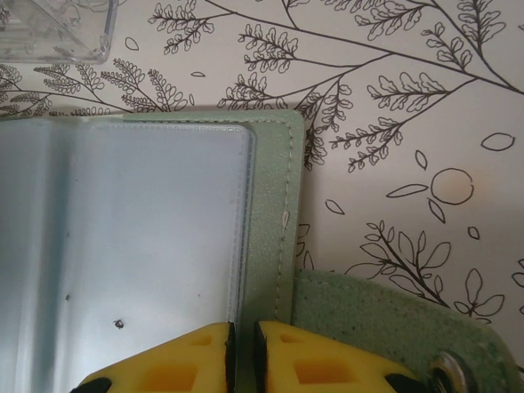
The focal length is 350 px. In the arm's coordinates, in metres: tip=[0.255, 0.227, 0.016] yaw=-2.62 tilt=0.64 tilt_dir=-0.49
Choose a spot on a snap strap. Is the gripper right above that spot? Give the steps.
Snap strap: at (382, 321)
Going straight down, the gripper lands at: (246, 337)
Offset right in the image ≈ 0.035 m
Offset up in the image ≈ 0.006 m
Image right, in the arm's axes = (cos(yaw), sin(yaw)) = (cos(-2.62), sin(-2.62)) = (-0.867, -0.498)
Image up, in the arm's axes = (-sin(yaw), cos(yaw)) = (0.498, -0.867)
Move = offset right * image right + offset up * image up = 0.035 * (-0.867, -0.498) + 0.006 * (0.498, -0.867) = (-0.027, -0.023) m
Goal = tip + move = (0.255, 0.227) + (-0.027, -0.023) = (0.228, 0.204) m
Length of the move = sqrt((-0.027)^2 + (-0.023)^2) = 0.035 m
Lined up (within 0.02 m)? 0.035 >= 0.02, so no
